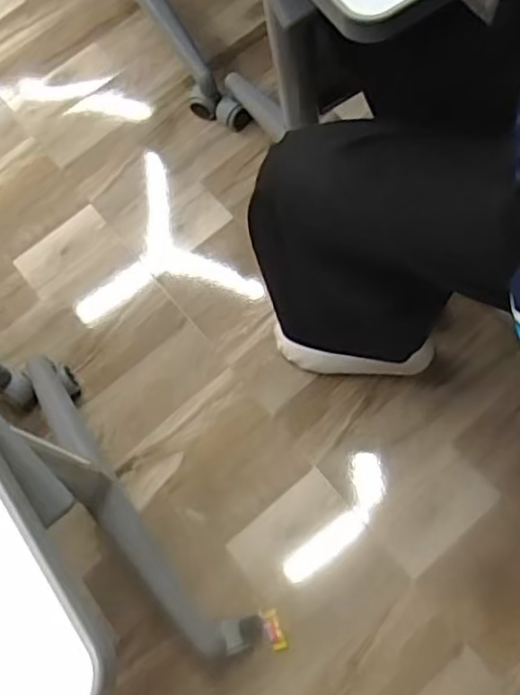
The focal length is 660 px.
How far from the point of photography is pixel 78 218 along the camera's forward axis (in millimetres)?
1137

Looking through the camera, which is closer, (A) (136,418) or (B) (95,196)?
(A) (136,418)

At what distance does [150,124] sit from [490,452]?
2.592 ft

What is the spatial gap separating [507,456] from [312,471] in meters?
0.273

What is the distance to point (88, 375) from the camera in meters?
1.035

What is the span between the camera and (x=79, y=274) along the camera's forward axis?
44.81 inches

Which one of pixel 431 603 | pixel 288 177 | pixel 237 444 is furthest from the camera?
pixel 237 444

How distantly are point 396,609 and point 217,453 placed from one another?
320 mm

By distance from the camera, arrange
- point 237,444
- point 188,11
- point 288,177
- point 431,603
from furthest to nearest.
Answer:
1. point 188,11
2. point 237,444
3. point 431,603
4. point 288,177

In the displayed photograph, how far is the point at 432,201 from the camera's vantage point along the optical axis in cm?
56.6

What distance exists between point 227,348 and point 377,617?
0.432 m

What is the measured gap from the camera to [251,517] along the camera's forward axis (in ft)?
3.057

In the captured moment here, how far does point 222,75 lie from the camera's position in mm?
1087

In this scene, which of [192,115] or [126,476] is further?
[192,115]

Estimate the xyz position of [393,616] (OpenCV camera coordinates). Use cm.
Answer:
(17.7, 35.1, 88.5)

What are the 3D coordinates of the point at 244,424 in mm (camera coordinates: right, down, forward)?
(-21, 111, 982)

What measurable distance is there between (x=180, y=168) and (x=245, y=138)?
0.424ft

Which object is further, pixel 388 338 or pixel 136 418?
pixel 136 418

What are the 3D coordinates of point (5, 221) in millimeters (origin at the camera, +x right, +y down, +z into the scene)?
(-436, -219, 1146)

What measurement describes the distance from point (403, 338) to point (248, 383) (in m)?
0.372

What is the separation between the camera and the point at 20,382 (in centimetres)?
104.0

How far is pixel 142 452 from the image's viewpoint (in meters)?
0.999

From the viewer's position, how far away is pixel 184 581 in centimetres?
89.1
